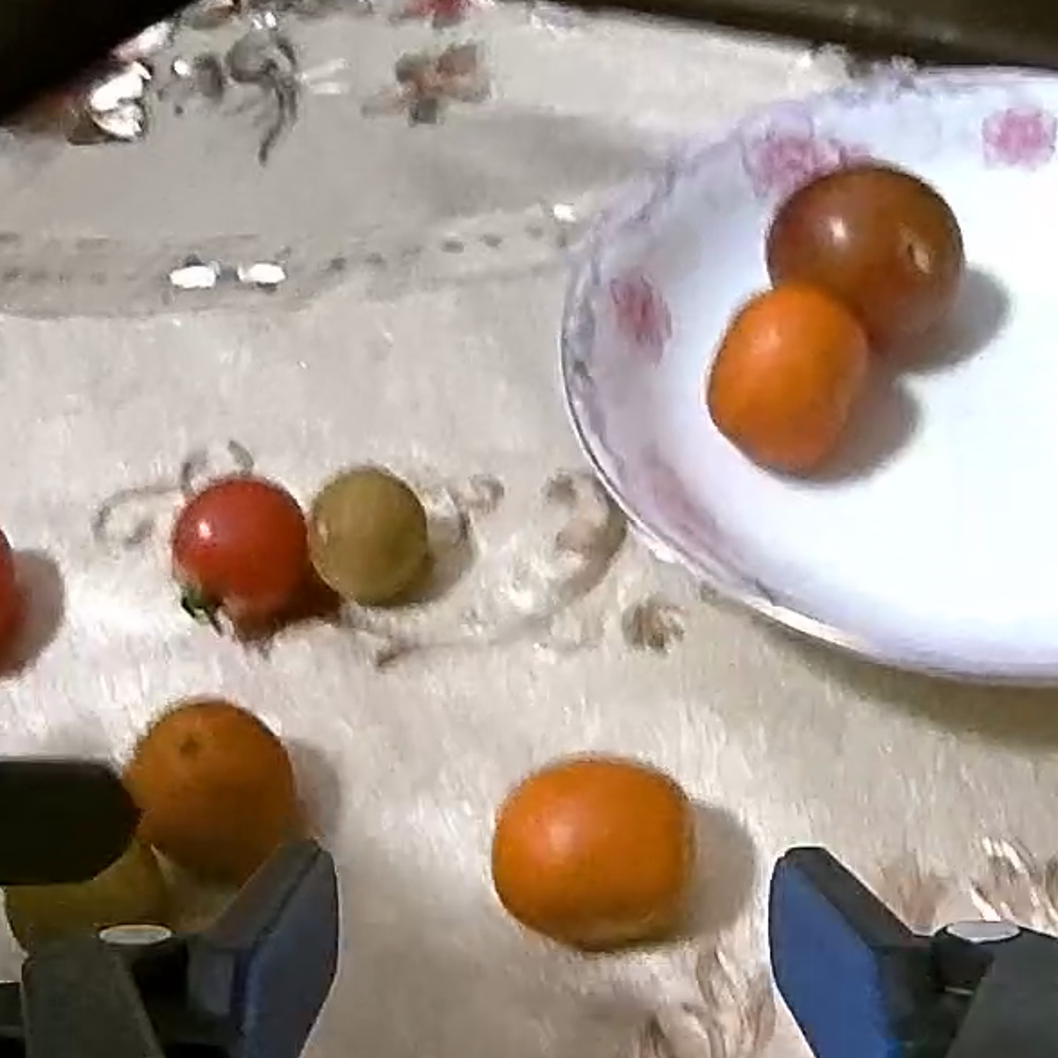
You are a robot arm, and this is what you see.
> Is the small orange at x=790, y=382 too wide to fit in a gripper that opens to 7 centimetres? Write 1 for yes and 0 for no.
0
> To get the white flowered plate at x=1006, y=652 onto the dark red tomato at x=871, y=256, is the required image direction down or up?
up
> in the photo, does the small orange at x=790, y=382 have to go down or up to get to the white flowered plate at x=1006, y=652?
down
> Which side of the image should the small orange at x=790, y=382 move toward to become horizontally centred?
left
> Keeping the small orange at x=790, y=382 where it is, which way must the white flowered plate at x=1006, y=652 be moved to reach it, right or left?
left
